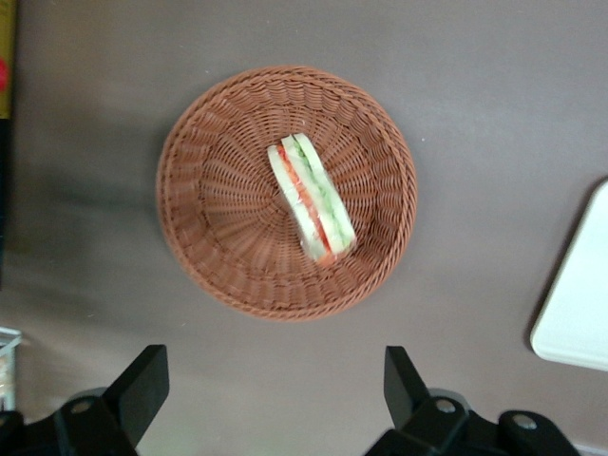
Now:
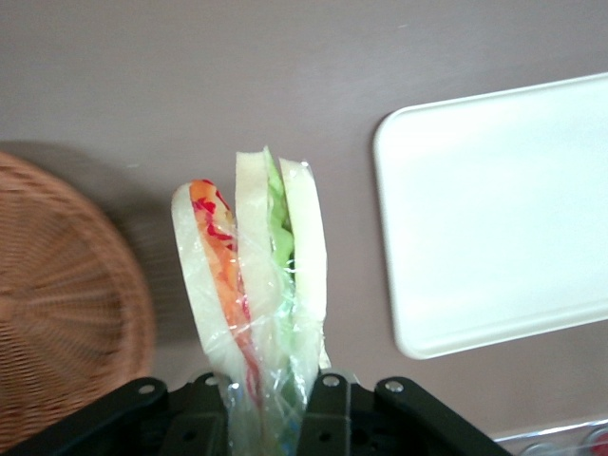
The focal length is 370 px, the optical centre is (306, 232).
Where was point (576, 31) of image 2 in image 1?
out of view
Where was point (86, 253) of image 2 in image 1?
[369, 187]
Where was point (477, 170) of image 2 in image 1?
out of view
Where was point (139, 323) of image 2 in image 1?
[396, 251]
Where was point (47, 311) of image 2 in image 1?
hidden
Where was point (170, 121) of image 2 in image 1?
[466, 119]
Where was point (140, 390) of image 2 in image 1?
on the gripper
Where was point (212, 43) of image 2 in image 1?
[524, 78]
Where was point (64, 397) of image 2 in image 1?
[294, 280]
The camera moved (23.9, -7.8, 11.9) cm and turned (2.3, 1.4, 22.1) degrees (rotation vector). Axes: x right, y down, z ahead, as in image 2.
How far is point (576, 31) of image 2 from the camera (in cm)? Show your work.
In image 1: out of view, so can't triangulate
Depth ~ 34.3 cm
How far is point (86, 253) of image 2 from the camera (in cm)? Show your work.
In image 1: (369, 187)
Lens distortion: small
With the camera's turn undone = (369, 187) rotated by (-2.3, -1.4, -22.1) degrees = (341, 183)
Shift in x = 341 - 86 = 255 px
Pixels from centre = 341 - 306 = 35 px
Depth = (focal length * move right - pixels from centre * move ahead) / shift = (370 * 23.9 - 35 * 11.9) / 255 = (8843 - 416.5) / 255 = 8426.5 / 255 = 33.0 cm
